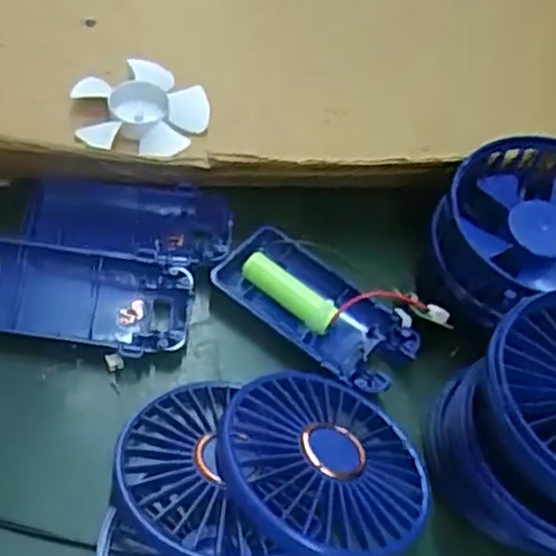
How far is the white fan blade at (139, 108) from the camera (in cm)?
39.6
